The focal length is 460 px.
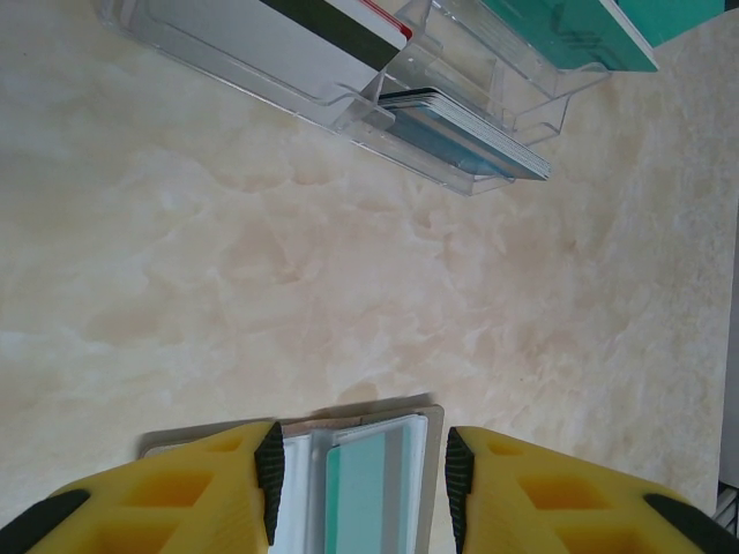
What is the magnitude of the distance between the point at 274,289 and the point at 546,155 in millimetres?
221

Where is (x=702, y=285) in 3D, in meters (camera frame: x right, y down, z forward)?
(0.385, 0.005, 0.508)

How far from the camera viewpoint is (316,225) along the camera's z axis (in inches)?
8.36

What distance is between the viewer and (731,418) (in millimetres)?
642

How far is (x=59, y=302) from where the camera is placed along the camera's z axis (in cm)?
15.5

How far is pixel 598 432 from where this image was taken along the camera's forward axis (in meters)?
0.388

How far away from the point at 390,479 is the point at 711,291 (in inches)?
19.66

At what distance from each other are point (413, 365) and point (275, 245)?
0.107m

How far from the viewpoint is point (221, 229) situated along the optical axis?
186 mm

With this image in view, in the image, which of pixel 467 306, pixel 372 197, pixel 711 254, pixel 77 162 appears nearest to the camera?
pixel 77 162

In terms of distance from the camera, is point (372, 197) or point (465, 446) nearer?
point (465, 446)

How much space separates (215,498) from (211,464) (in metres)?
0.010

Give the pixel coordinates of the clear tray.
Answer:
(358,111)

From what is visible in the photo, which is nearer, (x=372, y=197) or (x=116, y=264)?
(x=116, y=264)

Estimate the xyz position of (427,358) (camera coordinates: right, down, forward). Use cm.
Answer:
(3.8, 4.4, 26.1)

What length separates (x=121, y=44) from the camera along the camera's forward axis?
16.0cm

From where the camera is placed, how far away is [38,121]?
0.148m

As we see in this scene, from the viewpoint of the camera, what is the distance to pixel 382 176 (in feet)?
0.762
